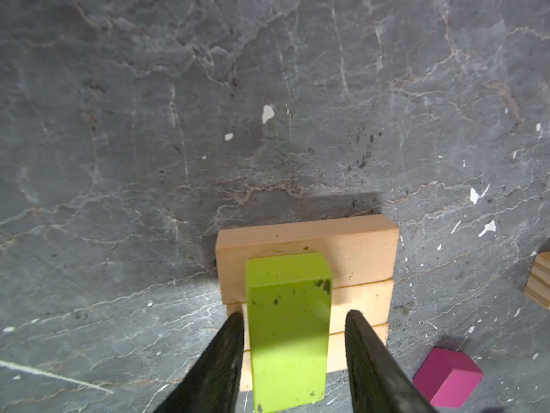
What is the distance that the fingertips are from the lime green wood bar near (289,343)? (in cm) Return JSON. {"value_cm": 0.9}
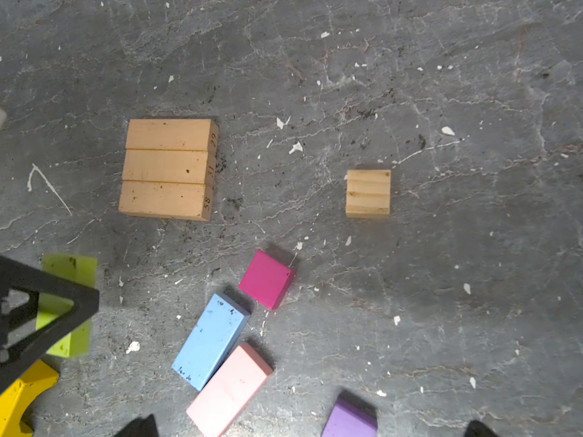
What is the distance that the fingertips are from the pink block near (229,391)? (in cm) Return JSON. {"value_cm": 14.0}
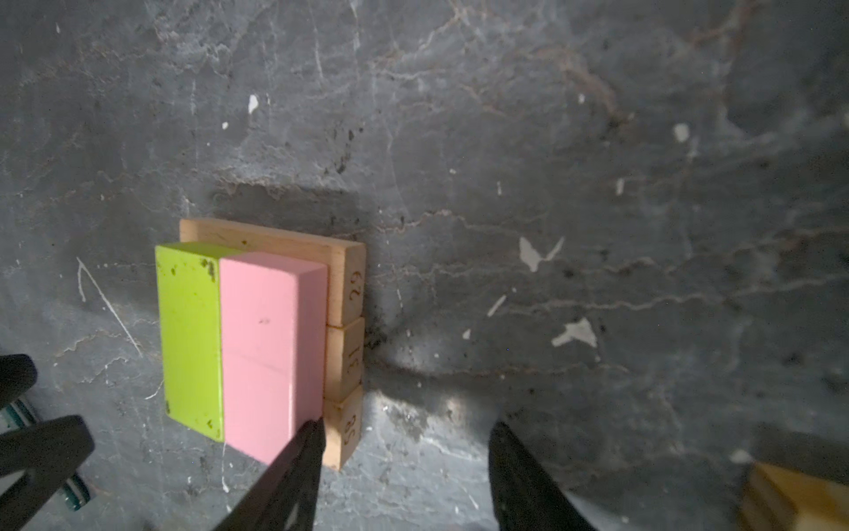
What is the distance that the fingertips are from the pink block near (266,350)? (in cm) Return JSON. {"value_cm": 4.9}
